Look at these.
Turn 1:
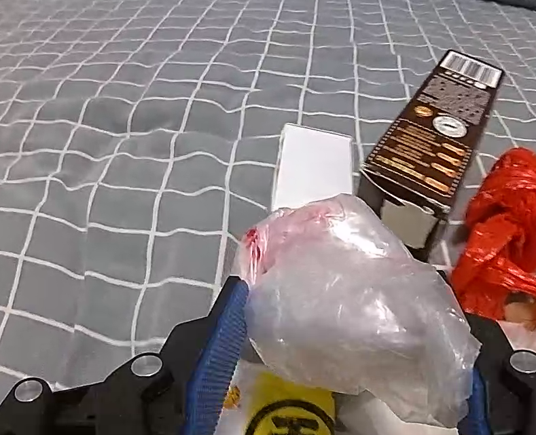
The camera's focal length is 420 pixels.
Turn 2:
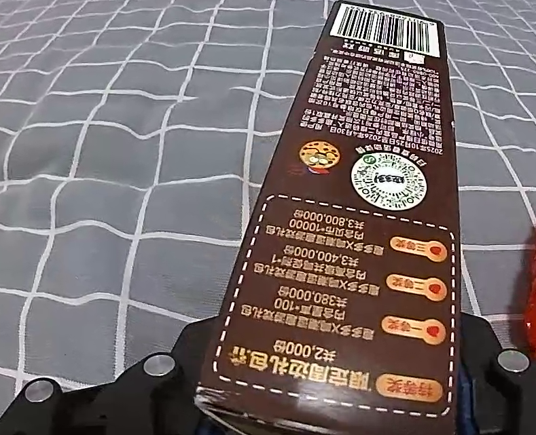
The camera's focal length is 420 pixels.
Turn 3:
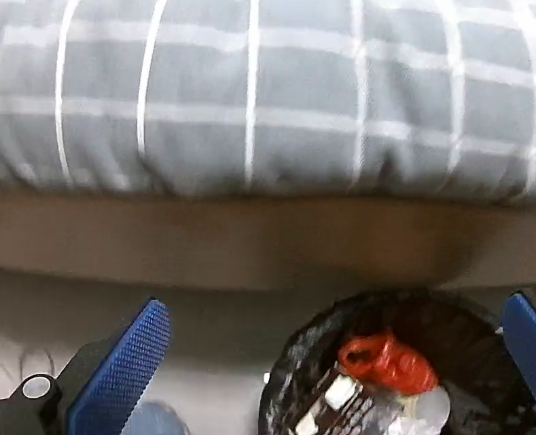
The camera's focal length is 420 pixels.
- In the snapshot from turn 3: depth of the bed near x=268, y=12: 7 inches
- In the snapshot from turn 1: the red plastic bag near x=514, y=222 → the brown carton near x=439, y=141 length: 3 inches
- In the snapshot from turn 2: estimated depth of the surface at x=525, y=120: 10 inches
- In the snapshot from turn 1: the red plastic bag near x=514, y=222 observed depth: 8 inches
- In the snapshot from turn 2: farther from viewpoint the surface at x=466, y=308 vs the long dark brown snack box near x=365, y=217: the surface at x=466, y=308
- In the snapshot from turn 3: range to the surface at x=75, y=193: 8 inches
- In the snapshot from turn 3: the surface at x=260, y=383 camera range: 23 inches
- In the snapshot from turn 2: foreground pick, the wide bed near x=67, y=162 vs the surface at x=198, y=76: the wide bed near x=67, y=162
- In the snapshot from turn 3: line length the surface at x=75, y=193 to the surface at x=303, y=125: 5 inches
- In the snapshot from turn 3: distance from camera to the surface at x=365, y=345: 16 inches
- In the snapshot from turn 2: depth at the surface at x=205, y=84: 10 inches
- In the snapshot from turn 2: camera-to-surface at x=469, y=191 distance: 8 inches
